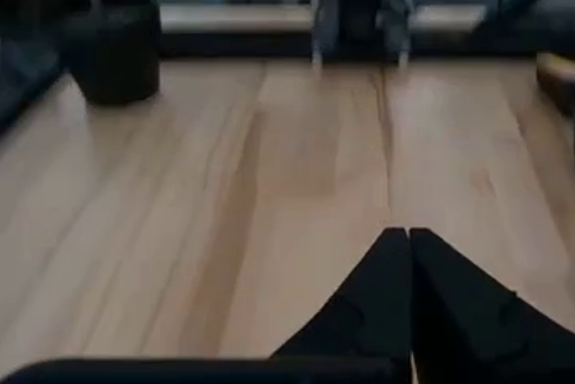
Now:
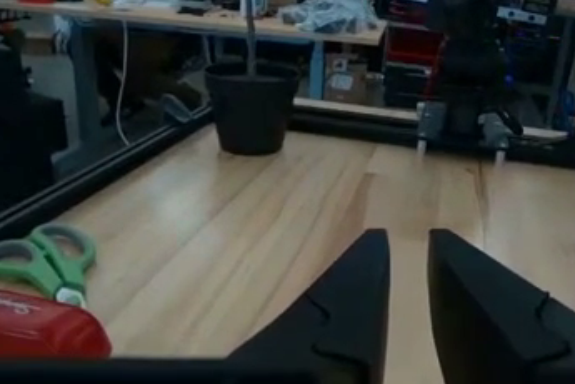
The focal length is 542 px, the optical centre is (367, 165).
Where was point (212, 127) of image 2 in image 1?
[71, 78]
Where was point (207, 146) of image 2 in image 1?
[71, 100]
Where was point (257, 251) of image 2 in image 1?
[136, 251]
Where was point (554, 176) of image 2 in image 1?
[462, 74]
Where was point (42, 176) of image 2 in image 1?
out of view
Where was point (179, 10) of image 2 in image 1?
out of view
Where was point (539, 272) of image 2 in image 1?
[446, 215]
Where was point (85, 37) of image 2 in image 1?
out of view
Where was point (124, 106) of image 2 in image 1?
out of view
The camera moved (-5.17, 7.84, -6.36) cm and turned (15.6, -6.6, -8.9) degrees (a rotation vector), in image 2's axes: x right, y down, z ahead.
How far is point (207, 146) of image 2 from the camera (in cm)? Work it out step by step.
In image 1: (71, 100)
Lens distortion: small
Corrected for the turn = (71, 100) rotated by (-15.6, 6.6, 8.9) degrees = (151, 210)
Disparity in y = 210 - 146 = 64 px
Pixels from centre = 210 - 165 = 45 px
Depth = (focal length * move down - pixels from centre * move ahead) / disparity = (542 * 7.84 - 45 * (-6.36)) / 64 = (4249.28 - (-286.2)) / 64 = 4535.48 / 64 = 70.9 cm
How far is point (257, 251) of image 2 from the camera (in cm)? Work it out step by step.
In image 1: (136, 251)
Lens distortion: small
Corrected for the turn = (136, 251) rotated by (-15.6, 6.6, 8.9) degrees = (170, 370)
Disparity in y = 370 - 251 = 119 px
Pixels from centre = 370 - 165 = 205 px
Depth = (focal length * move down - pixels from centre * move ahead) / disparity = (542 * 7.84 - 205 * (-6.36)) / 119 = (4249.28 - (-1303.8)) / 119 = 5553.08 / 119 = 46.7 cm
